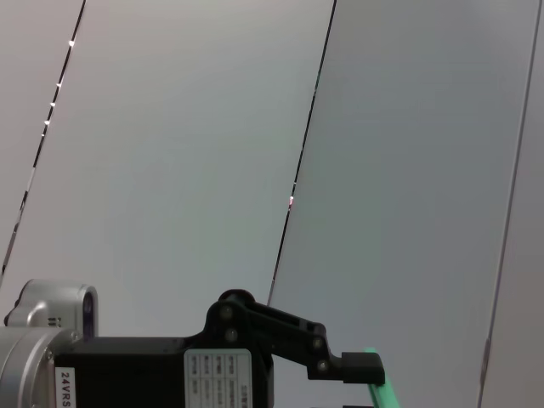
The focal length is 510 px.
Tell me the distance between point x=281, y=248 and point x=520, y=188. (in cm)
about 41.7cm
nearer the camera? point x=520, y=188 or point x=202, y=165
point x=520, y=188
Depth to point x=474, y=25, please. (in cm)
about 68.8cm
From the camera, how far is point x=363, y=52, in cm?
about 85.6cm
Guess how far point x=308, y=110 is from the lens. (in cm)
about 91.8cm
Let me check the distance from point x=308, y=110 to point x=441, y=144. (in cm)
about 30.3cm
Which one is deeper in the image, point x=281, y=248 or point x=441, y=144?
point x=281, y=248
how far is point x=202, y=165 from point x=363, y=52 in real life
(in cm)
about 32.5cm
